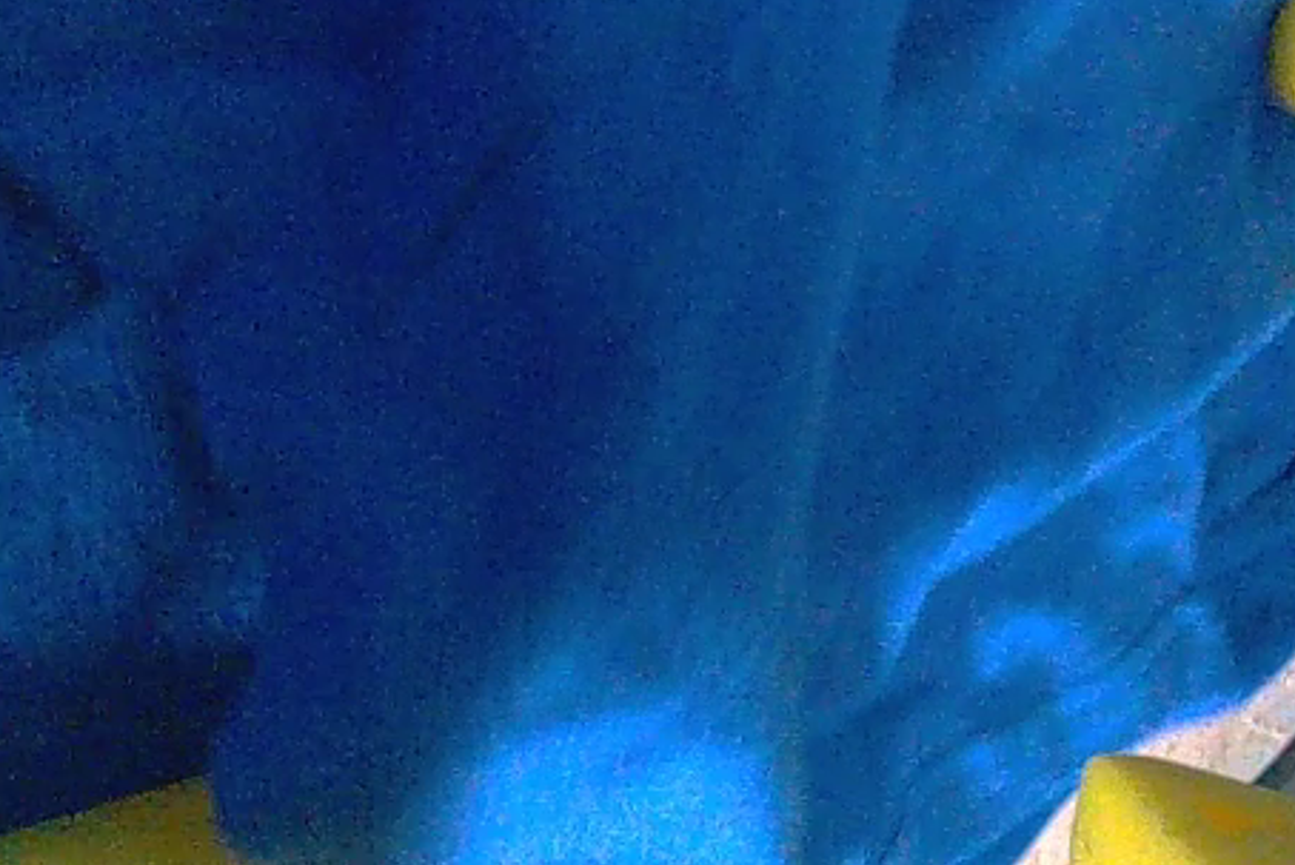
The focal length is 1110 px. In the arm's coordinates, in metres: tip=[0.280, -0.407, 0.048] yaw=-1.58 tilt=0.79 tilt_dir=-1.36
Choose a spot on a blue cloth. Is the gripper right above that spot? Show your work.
Blue cloth: pixel (777, 338)
Where the gripper would land: (637, 752)
Gap right in the picture ≈ 0.017 m
Gap up in the picture ≈ 0.036 m
Picture right, in the arm's axes = (cos(yaw), sin(yaw)) = (cos(-1.58), sin(-1.58)) = (-0.009, -1.000)
Picture up, in the arm's axes = (-sin(yaw), cos(yaw)) = (1.000, -0.009)
Move = gap right · picture right + gap up · picture up = 0.017 · (-0.009, -1.000) + 0.036 · (1.000, -0.009) = (0.036, -0.017) m
New position = tip + move = (0.280, -0.407) + (0.036, -0.017) = (0.316, -0.424) m
Length of the move = √(0.036² + (-0.017)²) = 0.040 m
Lined up (within 0.02 m)? 0.040 ≥ 0.02, so no
